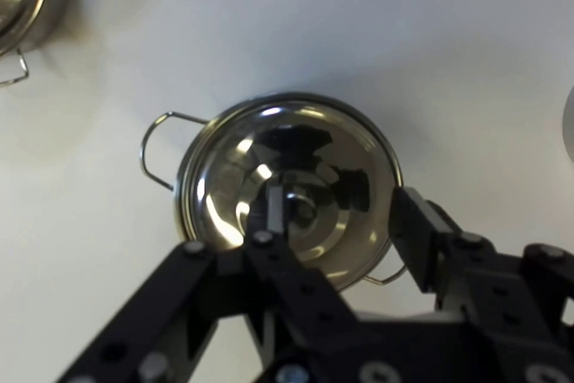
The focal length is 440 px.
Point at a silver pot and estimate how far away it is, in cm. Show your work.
Location: (291, 150)
Edges: (173, 194), (392, 189)
Size in the image = √((392 − 173)² + (194 − 189)²) = 219 px
True size ≈ 8.8 cm
Distance = focal length × true size / size in the image = 440 × 8.8 / 219 = 17.7 cm
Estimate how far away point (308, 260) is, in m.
0.177
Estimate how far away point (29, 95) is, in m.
0.244
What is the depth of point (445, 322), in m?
0.099
